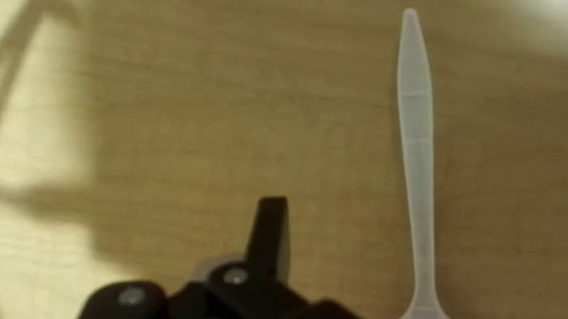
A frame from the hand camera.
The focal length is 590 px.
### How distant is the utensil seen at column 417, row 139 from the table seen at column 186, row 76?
Approximately 84 millimetres.

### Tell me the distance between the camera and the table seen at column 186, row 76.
Its depth is about 212 millimetres.

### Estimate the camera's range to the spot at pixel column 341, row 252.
I'd estimate 199 millimetres.

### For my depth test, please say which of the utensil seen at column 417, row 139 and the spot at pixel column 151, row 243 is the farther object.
The spot at pixel column 151, row 243 is further away.

